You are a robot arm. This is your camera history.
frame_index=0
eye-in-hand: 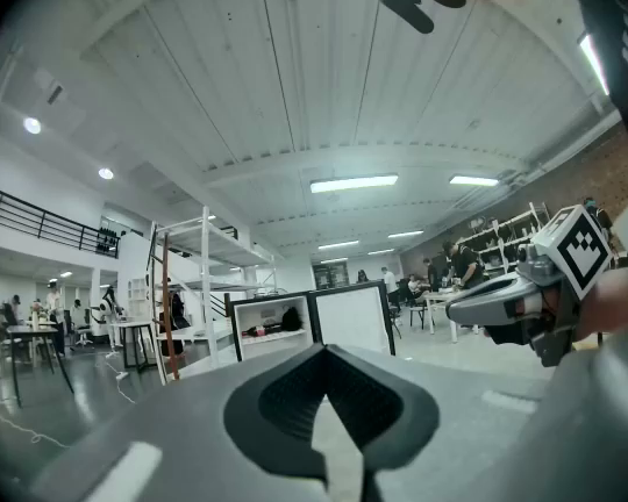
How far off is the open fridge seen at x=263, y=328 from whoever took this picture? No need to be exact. The open fridge seen at x=263, y=328 sits about 94cm away.
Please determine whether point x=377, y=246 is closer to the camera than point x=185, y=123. Nope
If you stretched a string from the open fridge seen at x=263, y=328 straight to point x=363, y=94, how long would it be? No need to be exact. 210cm or so.
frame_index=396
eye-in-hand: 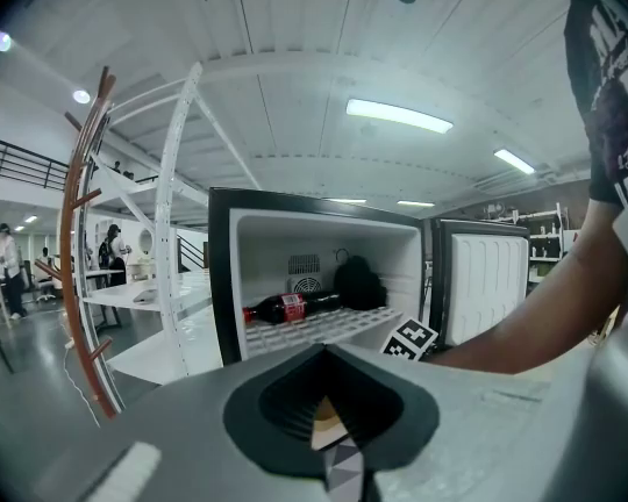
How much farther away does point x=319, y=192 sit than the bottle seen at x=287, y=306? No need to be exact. Around 425cm deeper.
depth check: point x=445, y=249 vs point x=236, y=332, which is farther It's point x=445, y=249.
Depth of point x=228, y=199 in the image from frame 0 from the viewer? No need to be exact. About 276cm from the camera.
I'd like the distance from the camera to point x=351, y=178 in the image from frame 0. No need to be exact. 213cm or so.
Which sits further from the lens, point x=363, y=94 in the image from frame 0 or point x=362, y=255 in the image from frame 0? The more distant is point x=362, y=255 in the image from frame 0.
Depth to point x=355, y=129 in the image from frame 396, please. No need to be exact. Approximately 219cm.
